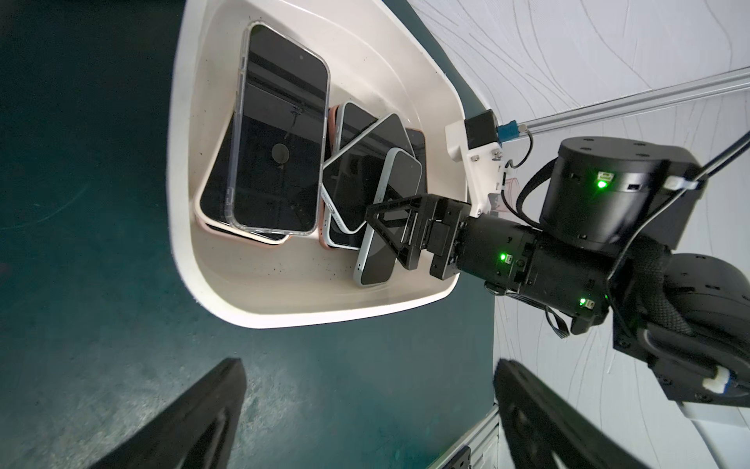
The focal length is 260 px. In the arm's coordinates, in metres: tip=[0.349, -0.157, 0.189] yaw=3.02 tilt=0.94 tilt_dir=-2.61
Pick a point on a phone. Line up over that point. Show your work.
Phone: pixel (272, 202)
Spot straight below the gripper: (254, 319)
Error right in the picture ≈ 0.030 m
Error up in the picture ≈ 0.074 m
Picture right, in the arm's axes = (cos(yaw), sin(yaw)) = (cos(3.02), sin(3.02)) = (-0.993, 0.121)
Picture up, in the arm's axes = (-sin(yaw), cos(yaw)) = (-0.121, -0.993)
Move = error right * picture right + error up * picture up = 0.030 * (-0.993, 0.121) + 0.074 * (-0.121, -0.993) = (-0.039, -0.070) m
New position = tip + move = (0.349, -0.157) + (-0.039, -0.070) = (0.310, -0.227) m
Length of the move = sqrt((-0.039)^2 + (-0.070)^2) = 0.080 m
Already lined up (within 0.02 m)? 0.080 >= 0.02, so no
